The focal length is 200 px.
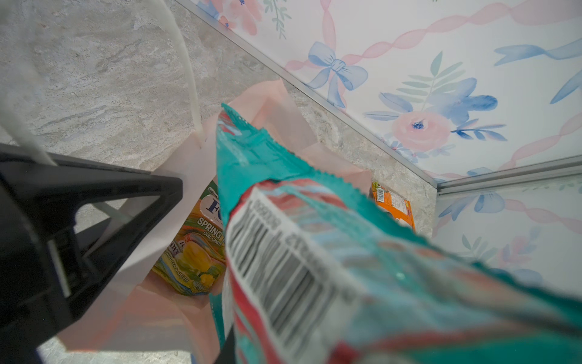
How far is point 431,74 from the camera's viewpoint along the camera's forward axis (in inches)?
16.07

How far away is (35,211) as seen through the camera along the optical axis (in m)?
0.069

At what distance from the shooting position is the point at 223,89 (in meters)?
0.436

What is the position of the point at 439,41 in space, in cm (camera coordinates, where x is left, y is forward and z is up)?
(-29.1, 36.0, 23.3)

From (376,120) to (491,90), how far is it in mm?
213

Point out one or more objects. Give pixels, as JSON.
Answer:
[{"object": "teal crinkly plastic packet", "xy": [277, 176]}]

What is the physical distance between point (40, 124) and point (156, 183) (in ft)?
1.202

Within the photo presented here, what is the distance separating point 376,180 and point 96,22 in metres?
0.678

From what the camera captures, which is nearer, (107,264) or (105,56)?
(107,264)

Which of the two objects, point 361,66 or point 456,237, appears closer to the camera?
point 361,66

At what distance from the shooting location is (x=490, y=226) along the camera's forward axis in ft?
1.728

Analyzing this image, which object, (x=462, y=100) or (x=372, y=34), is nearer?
(x=372, y=34)

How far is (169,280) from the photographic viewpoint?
0.301 meters

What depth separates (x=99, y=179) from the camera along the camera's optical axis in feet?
0.293

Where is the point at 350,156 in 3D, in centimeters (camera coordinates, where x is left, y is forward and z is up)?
(-19.4, 52.5, 6.2)

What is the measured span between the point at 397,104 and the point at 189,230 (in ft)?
1.712

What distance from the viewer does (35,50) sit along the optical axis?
0.332 metres

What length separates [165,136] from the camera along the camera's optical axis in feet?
1.243
